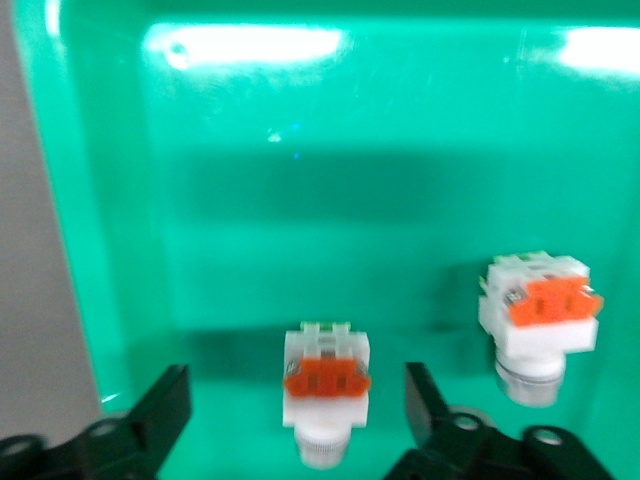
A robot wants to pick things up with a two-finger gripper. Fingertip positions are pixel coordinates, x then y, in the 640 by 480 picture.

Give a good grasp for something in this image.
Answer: [[432, 336], [611, 310]]

